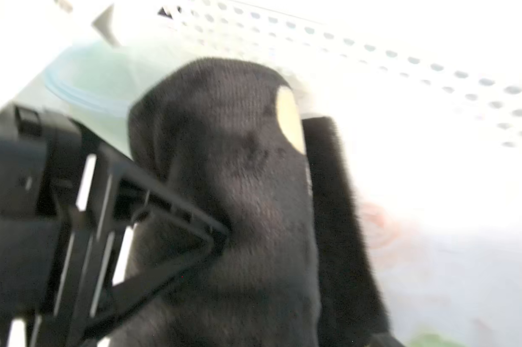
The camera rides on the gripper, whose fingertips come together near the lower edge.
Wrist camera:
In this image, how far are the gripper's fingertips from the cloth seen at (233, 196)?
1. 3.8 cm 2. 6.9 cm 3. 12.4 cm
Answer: 2. 6.9 cm
